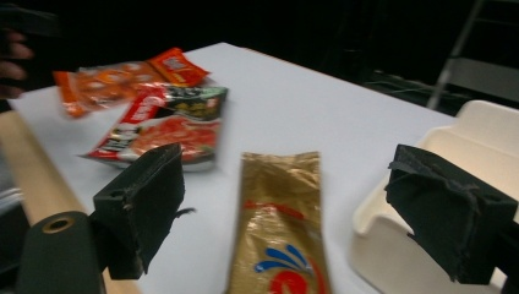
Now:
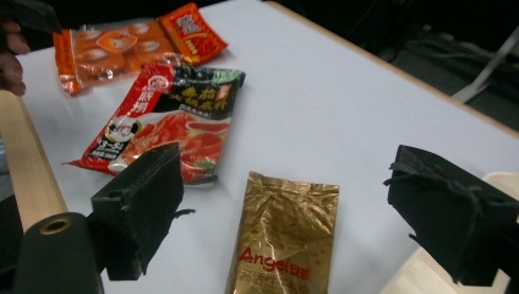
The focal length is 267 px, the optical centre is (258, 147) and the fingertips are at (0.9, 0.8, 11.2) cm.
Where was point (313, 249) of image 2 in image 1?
[305, 198]
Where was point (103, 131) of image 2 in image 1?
[108, 134]
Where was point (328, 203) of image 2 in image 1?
[312, 167]
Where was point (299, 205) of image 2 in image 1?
[287, 171]
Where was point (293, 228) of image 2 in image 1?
[285, 186]
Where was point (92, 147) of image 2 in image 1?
[100, 144]
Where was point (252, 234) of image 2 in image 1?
[251, 191]
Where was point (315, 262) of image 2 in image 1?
[308, 208]
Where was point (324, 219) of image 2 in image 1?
[310, 178]
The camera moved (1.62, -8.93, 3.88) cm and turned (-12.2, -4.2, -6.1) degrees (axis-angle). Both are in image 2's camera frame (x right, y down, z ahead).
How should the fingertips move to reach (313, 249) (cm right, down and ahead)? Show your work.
In image 1: (305, 198)
Lens distortion: small
Without the rotation = (305, 198) rotated by (12.2, 4.2, 6.1) degrees = (322, 147)
Parallax in y = 147 - 249 = -102 px
Pixels from centre = 147 - 147 = 0 px
Depth = (focal length * move down - pixels from centre * move ahead) / parallax = (267 * (-8.93) - 0 * 3.88) / (-102) = (-2384.31 - 0) / (-102) = -2384.31 / (-102) = 23.4 cm
Right of the camera = (x - centre x) * depth / focal length = (313 - 258) * 23.4 / 267 = 4.8 cm
Down from the camera = (y - centre y) * depth / focal length = (249 - 147) * 23.4 / 267 = 8.9 cm
Offset = (right, down, depth) - fingertips = (4.8, 8.9, 23.4) - (0.9, 0.8, 11.2) = (3.9, 8.1, 12.2) cm
Would closing now pinch that exact spot? no
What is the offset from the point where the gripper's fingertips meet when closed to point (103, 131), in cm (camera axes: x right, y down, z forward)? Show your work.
In image 1: (108, 134)
Lens distortion: small
Without the rotation = (108, 134) rotated by (12.2, 4.2, 6.1) degrees = (133, 62)
Parallax in y = 62 - 131 = -69 px
Pixels from centre = 62 - 147 = -85 px
Depth = (focal length * move down - pixels from centre * move ahead) / parallax = (267 * (-8.93) - (-85) * 3.88) / (-69) = (-2384.31 - (-329.8)) / (-69) = -2054.51 / (-69) = 29.8 cm
Right of the camera: about -17.5 cm
Down from the camera: about -1.8 cm
Offset = (right, down, depth) - fingertips = (-17.5, -1.8, 29.8) - (0.9, 0.8, 11.2) = (-18.4, -2.6, 18.6) cm
Would closing now pinch that exact spot? no
